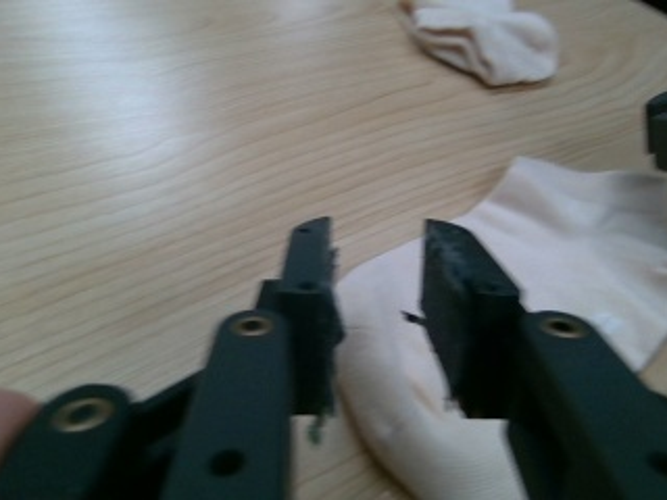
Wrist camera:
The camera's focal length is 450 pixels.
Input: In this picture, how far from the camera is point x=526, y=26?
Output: 27.9 cm
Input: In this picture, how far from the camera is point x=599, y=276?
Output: 17.1 cm
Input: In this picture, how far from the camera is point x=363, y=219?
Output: 17.3 cm
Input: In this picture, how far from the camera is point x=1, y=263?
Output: 13.2 cm
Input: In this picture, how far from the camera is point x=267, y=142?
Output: 19.2 cm
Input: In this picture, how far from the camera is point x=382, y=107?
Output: 22.8 cm
